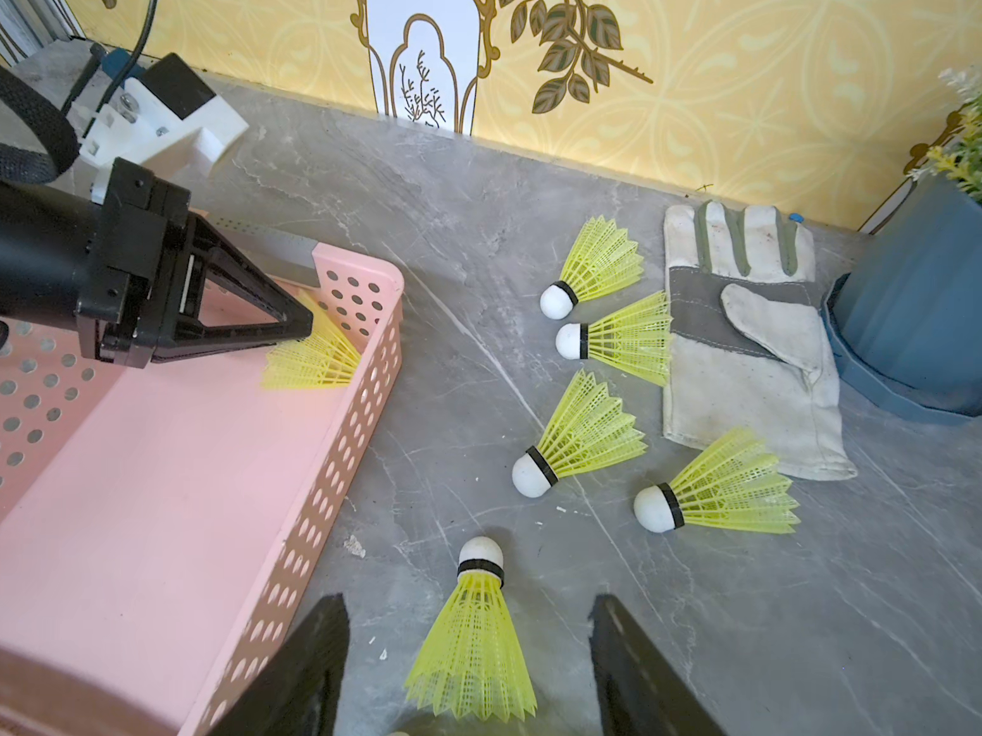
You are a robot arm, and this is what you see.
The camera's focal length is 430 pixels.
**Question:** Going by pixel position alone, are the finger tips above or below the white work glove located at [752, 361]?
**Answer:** below

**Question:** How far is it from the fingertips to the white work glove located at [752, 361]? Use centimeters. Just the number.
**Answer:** 34.6

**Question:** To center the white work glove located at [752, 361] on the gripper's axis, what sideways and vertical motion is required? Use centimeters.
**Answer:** right: 23.1, down: 5.6

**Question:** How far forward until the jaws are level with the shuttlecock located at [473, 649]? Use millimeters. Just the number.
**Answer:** 77

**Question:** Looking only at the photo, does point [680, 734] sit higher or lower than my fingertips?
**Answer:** lower

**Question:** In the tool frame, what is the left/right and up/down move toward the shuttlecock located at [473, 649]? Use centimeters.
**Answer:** right: 0.5, down: 12.9

